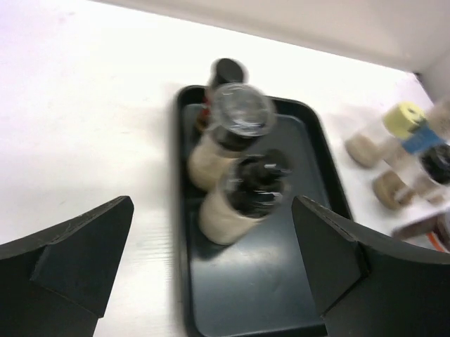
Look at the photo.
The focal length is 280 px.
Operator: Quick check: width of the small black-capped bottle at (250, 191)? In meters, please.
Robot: Maybe 0.054 m.
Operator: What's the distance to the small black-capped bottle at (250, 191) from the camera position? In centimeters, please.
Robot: That's 23.8 cm.
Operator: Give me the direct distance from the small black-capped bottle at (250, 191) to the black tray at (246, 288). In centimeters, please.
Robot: Around 13.3 cm, point to point.
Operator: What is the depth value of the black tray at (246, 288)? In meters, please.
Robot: Maybe 0.306 m.
